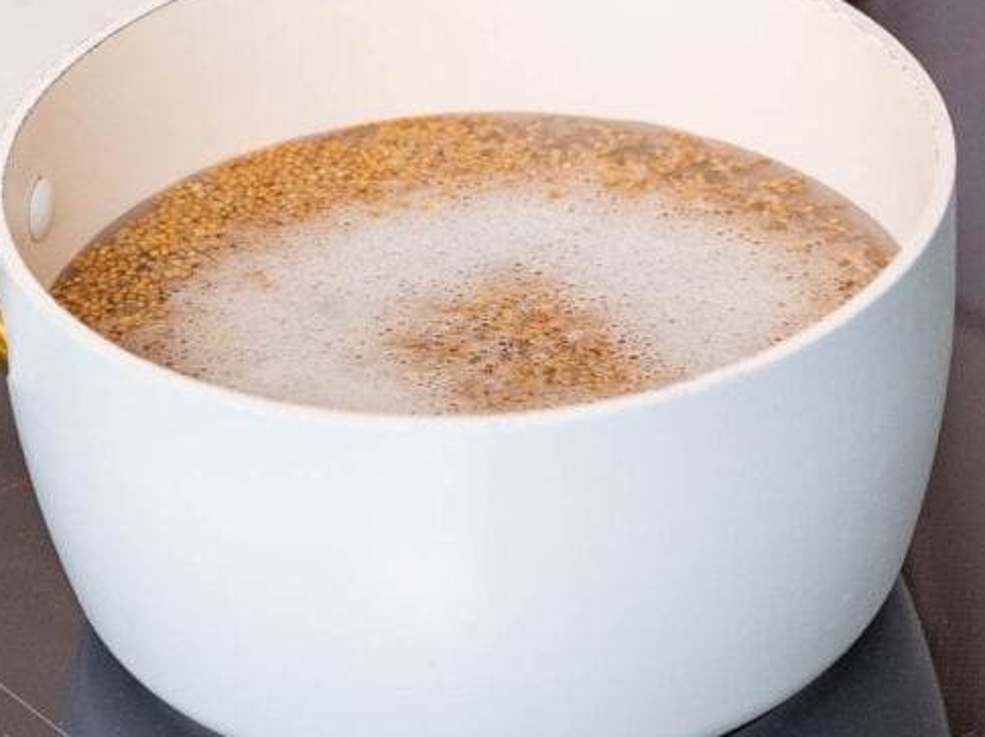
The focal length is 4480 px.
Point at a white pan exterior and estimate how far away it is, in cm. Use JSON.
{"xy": [520, 506], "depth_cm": 80.7}
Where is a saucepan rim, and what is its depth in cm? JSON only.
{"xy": [527, 415], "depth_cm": 80.0}
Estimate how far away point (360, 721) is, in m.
0.843
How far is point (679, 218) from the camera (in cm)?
91.6
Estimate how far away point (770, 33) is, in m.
0.919
